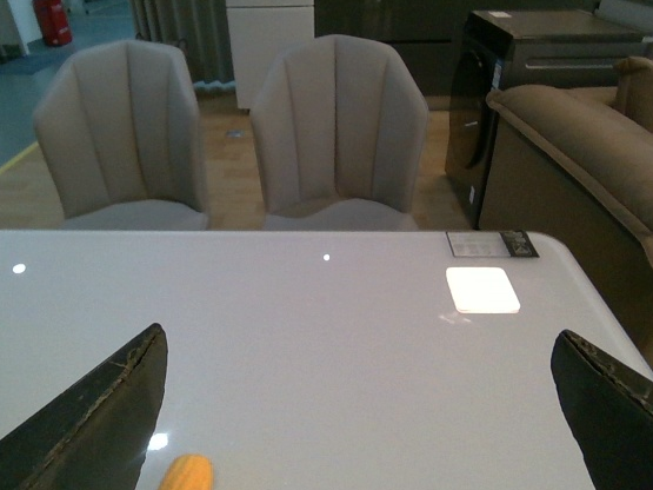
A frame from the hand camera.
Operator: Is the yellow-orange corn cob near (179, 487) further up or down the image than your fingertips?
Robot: down
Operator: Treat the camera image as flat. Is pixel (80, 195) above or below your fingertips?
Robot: above
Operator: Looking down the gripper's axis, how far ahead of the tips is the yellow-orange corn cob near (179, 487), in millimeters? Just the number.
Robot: 152
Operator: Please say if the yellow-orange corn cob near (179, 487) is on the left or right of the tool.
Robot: left
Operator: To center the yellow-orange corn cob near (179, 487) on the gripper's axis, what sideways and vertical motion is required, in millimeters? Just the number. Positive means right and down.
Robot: (-124, 298)
